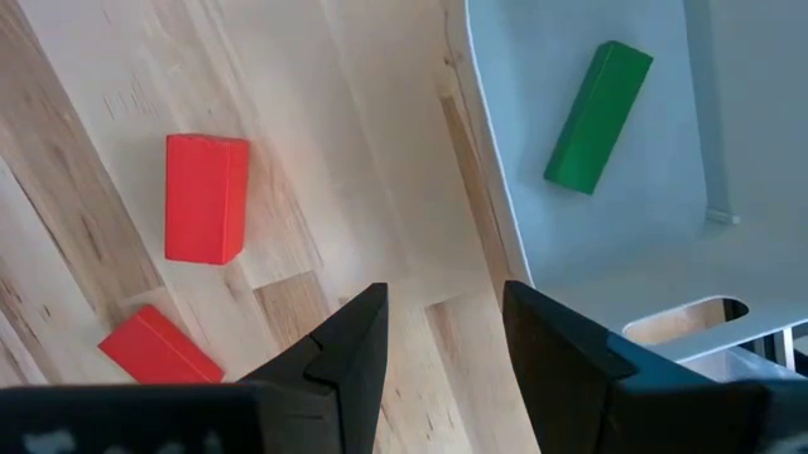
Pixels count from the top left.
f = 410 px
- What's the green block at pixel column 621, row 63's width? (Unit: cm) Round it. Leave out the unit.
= 3
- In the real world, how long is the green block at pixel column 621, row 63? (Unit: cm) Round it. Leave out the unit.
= 8
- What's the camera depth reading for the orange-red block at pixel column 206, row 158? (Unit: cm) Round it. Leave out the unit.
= 19
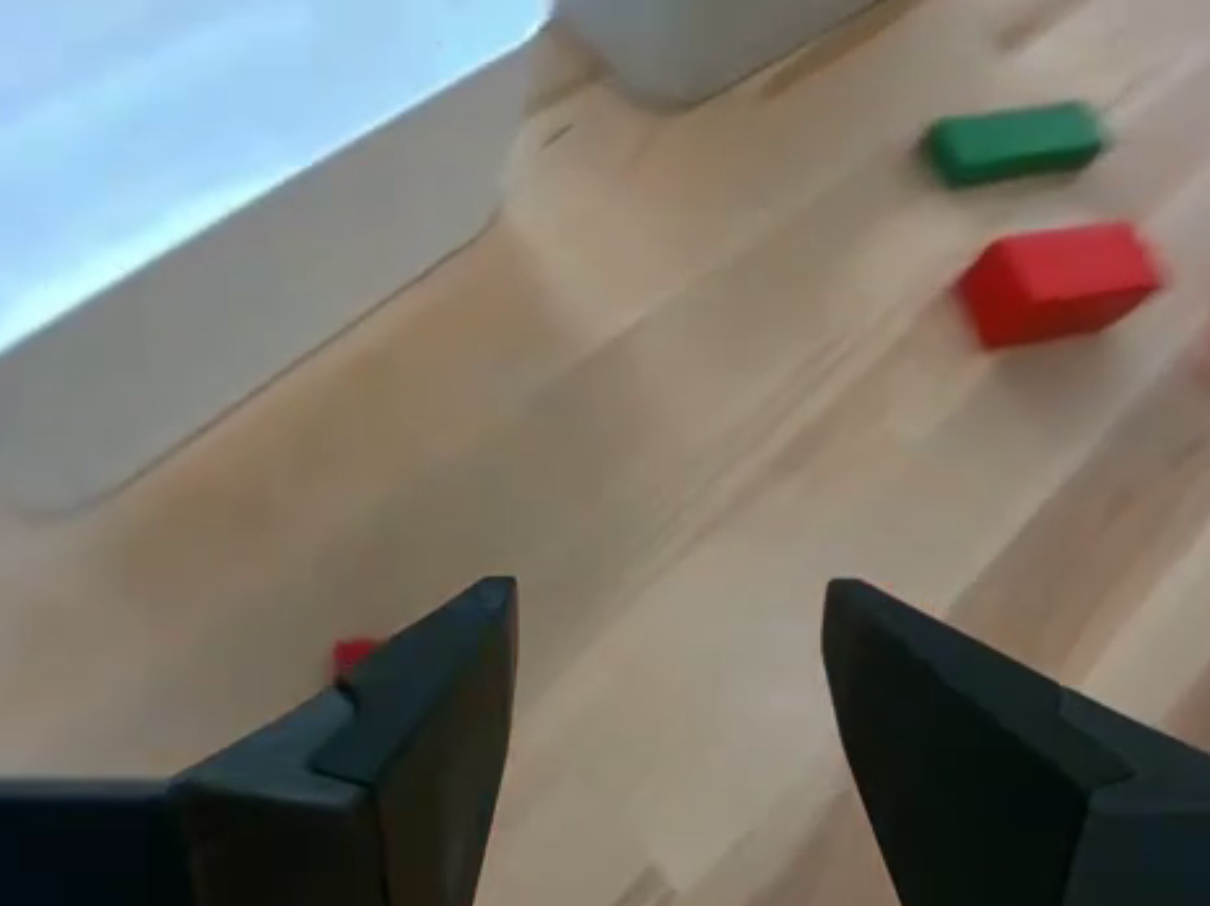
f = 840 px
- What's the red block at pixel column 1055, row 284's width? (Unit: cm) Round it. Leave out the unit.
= 4
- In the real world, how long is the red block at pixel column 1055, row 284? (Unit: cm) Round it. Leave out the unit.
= 7
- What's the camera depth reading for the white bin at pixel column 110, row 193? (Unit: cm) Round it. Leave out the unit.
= 26
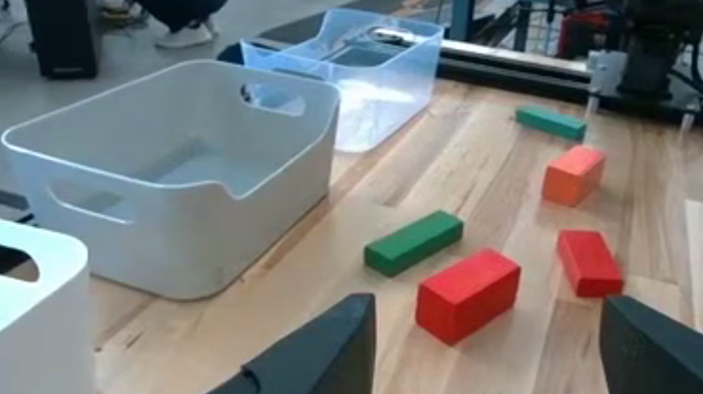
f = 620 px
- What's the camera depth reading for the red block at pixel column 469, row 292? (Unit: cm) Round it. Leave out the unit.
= 35
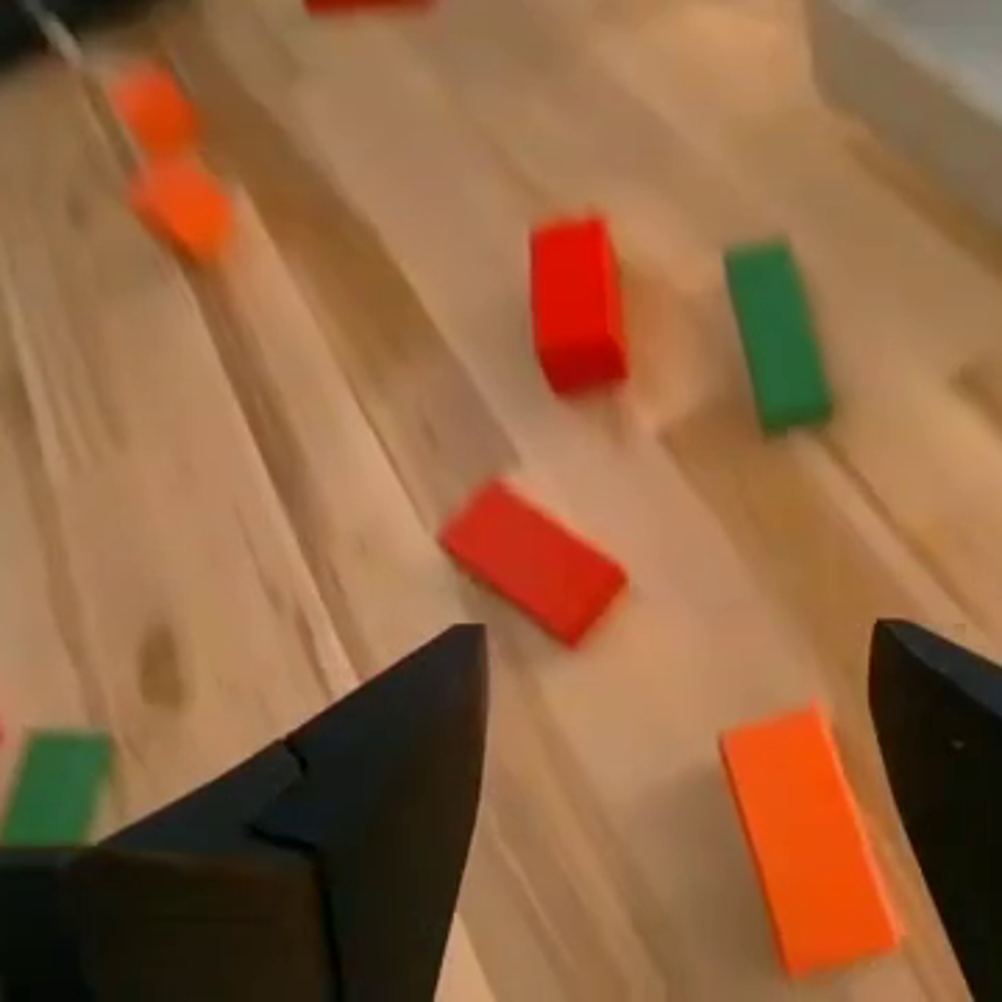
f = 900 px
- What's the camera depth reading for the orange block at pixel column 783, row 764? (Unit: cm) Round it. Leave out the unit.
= 23
